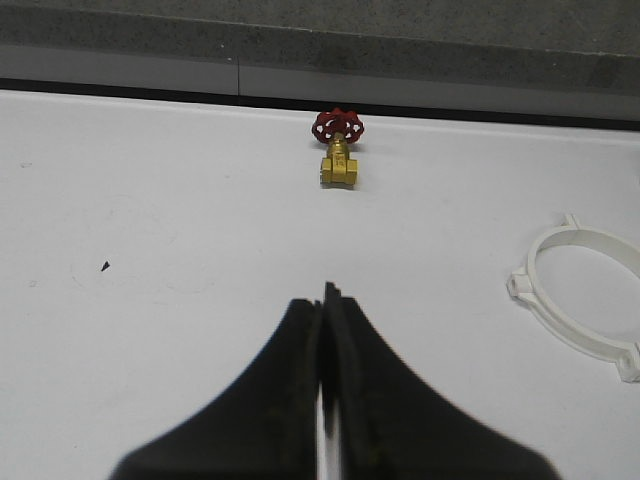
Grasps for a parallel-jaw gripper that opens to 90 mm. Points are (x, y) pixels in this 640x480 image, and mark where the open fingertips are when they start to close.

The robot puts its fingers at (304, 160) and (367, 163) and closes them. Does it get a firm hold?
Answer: Yes

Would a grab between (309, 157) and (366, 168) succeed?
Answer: Yes

